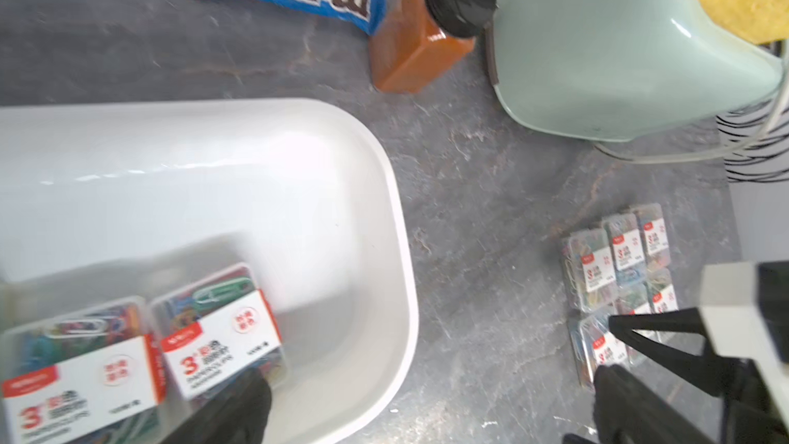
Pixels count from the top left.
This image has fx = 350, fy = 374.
How far does the brown bottle at (432, 24) sit from the gripper fingertips in cm? Roughly is fine. Format: JSON -> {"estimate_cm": 17}
